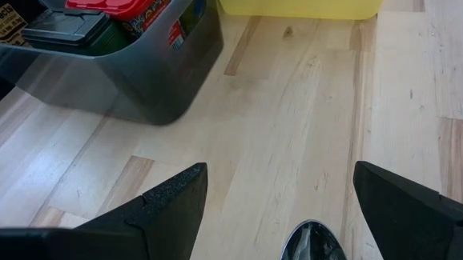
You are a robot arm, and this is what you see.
**Question:** hand lined up w/ the bin at column 137, row 84 to within 50 mm? Return a boolean.
**Answer:** False

**Question:** What distance along the pointing axis separates the jaws from the red-lidded container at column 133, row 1? Give it in millimetres.
**Answer:** 93 mm

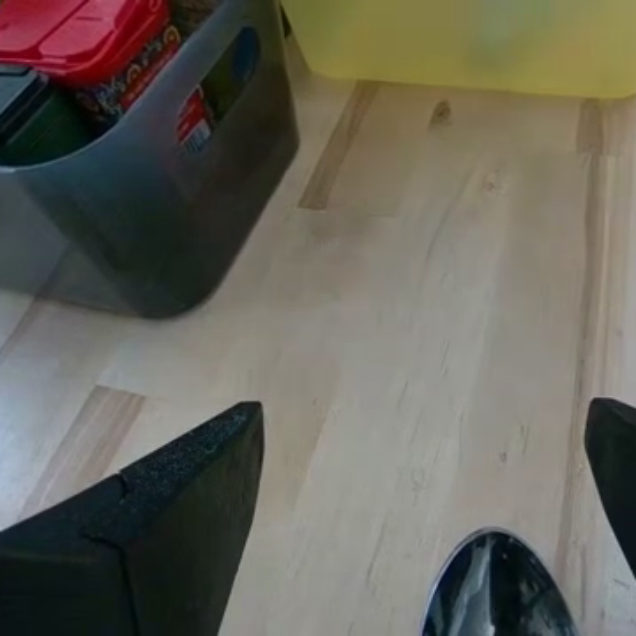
**Question:** What distance along the pointing axis separates the jaws from the red lid? Give it in millimetres.
**Answer:** 97 mm

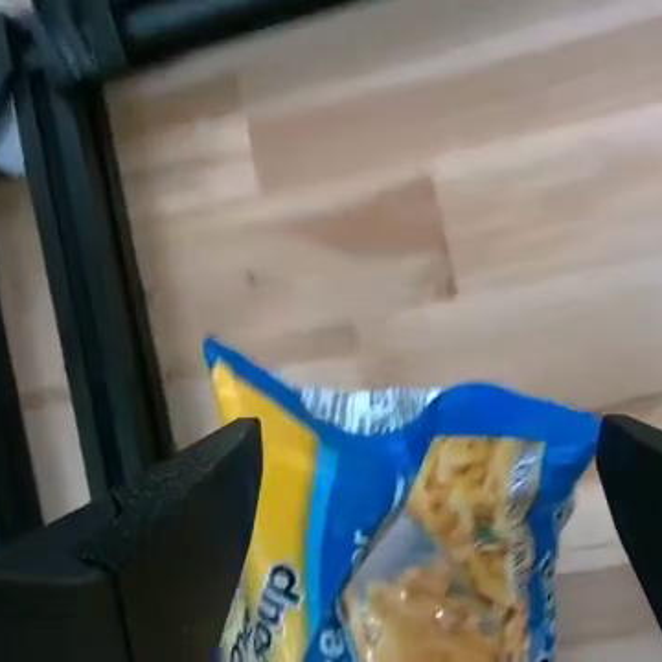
**Question:** What distance along the pointing axis separates the jaws from the bag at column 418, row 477? Give it in millimetres.
**Answer:** 11 mm

